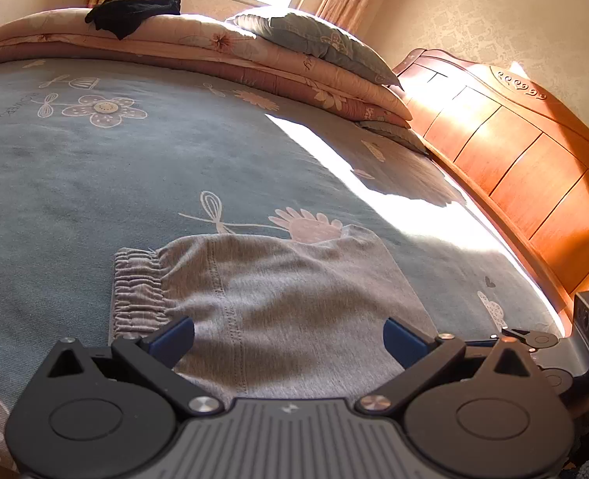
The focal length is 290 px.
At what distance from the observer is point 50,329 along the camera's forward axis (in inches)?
6.27

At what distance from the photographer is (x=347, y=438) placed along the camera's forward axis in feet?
0.153

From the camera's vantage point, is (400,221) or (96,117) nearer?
(96,117)

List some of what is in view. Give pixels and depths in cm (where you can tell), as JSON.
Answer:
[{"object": "pillow", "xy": [315, 40], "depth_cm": 86.8}, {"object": "blue flowered bedspread", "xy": [97, 173], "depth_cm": 30.0}, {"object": "gathered elastic waistband", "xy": [136, 294], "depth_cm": 17.3}, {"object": "black garment", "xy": [132, 13]}, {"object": "wooden headboard", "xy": [507, 150], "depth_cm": 92.8}, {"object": "folded grey garment", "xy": [276, 298], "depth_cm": 22.7}]

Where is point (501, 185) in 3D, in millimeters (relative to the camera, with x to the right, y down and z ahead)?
(826, -224, 934)

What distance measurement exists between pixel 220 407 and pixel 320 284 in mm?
207

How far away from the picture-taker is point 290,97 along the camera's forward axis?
1.009 m

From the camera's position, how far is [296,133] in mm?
703

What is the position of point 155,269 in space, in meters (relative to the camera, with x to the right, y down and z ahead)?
(-0.103, 0.021, 0.198)

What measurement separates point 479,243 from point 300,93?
810 mm

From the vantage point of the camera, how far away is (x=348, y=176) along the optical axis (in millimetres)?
612

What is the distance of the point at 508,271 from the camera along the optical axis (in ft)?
2.131

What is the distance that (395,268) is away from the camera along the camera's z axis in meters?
0.372

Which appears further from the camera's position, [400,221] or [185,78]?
[185,78]

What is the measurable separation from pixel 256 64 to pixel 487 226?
998 mm

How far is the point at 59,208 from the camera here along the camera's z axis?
239 mm

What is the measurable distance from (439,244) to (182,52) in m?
0.953

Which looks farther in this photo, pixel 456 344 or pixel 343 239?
pixel 343 239
